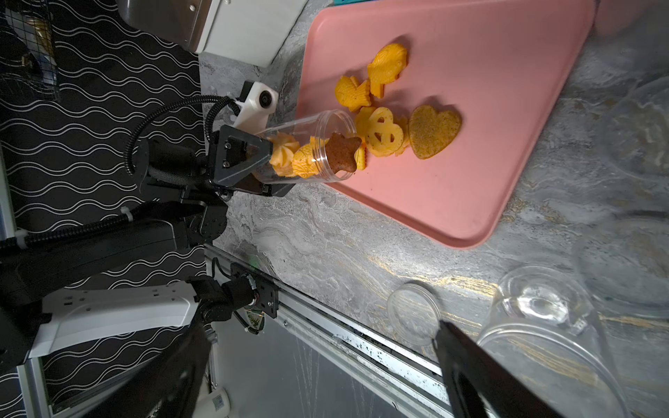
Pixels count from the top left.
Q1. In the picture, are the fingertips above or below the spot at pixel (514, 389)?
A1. above

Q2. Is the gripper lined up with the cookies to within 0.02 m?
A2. nope

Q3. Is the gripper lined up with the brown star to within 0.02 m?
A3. nope

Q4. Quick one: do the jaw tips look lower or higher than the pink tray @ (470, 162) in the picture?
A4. lower

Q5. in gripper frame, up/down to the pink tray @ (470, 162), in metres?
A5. up by 0.019

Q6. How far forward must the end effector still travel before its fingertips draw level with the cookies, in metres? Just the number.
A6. 0.180

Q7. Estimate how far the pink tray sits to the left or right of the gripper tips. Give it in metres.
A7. right by 0.145

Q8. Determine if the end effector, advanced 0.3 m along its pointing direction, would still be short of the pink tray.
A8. nope

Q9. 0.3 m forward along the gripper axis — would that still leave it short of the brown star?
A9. nope

